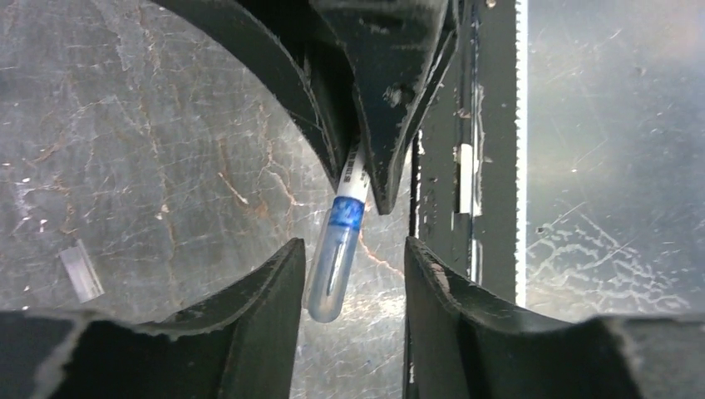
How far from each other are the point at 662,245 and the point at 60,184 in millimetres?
616

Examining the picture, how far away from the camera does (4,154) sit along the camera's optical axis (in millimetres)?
251

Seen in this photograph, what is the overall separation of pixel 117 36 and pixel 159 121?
0.072 m

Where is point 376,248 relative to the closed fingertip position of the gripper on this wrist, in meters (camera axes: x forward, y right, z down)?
(0.179, 0.018, 0.025)

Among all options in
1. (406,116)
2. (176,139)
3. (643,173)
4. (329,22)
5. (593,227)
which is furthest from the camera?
(643,173)

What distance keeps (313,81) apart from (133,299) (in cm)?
25.4

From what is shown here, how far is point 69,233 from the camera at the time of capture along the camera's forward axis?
0.849 ft

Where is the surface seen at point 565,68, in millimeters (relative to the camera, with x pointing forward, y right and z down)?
(407, 237, -151)

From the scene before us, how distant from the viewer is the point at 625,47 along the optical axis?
17.14 inches

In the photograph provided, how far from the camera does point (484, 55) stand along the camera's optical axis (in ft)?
1.227

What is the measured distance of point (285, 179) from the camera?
307 mm

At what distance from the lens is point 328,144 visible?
0.408ft

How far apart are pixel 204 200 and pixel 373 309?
0.172 meters

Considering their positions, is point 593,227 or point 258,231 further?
point 593,227

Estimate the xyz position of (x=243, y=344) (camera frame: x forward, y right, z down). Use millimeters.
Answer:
(69, -22, 28)

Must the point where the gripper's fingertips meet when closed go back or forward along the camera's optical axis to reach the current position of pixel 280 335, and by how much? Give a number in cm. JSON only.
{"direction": "back", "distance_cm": 4.9}

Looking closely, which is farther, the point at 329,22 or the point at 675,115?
the point at 675,115

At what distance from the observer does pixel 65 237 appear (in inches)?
10.16

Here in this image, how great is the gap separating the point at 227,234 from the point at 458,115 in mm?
246

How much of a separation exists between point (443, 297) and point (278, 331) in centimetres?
4.5

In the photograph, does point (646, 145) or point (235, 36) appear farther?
point (646, 145)

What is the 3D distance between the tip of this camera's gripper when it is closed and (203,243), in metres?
0.183

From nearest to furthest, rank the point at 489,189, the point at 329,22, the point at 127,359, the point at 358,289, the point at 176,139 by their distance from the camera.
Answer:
the point at 127,359 < the point at 329,22 < the point at 176,139 < the point at 358,289 < the point at 489,189

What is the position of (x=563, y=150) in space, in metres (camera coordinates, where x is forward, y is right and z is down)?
(0.397, 0.228, -0.056)

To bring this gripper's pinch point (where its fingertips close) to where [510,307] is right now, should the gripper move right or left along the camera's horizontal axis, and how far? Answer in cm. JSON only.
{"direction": "right", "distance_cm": 3.6}

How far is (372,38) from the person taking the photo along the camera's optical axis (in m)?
0.070

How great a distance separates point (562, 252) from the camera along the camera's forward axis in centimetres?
38.7
